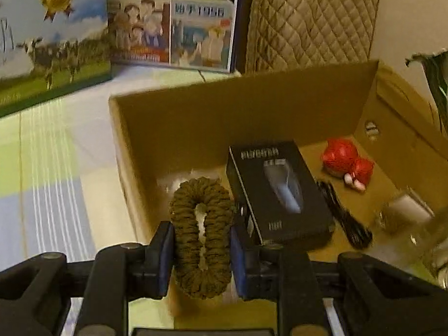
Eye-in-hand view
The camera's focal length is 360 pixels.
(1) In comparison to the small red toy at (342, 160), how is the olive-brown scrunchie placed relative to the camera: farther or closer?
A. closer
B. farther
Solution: A.
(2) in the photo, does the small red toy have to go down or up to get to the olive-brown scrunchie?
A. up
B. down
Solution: B.
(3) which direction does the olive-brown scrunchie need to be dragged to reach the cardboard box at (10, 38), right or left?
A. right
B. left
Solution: B.
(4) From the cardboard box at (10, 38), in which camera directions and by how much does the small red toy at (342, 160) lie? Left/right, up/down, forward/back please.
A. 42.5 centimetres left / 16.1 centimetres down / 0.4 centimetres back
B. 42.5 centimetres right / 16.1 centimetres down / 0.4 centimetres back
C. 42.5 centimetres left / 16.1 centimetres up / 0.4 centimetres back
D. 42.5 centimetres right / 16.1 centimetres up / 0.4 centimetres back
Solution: B.
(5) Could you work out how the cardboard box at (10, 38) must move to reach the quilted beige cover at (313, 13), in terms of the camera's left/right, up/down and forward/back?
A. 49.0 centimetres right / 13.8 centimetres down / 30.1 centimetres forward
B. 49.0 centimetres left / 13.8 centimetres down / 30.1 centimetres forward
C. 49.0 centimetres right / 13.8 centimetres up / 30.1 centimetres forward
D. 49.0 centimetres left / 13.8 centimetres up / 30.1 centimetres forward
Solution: C.
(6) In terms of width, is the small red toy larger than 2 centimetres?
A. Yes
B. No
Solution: A.
